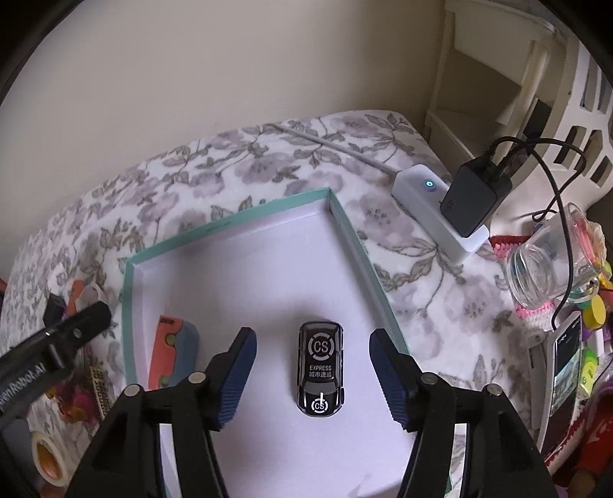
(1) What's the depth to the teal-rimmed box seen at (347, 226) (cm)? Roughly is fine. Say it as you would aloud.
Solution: twenty-one centimetres
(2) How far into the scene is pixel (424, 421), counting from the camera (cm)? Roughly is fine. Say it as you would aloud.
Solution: five centimetres
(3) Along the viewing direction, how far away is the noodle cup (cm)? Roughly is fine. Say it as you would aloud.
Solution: can't see any noodle cup
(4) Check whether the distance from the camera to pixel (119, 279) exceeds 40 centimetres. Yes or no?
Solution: no
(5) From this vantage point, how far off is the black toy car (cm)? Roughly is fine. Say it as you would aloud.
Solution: fifteen centimetres
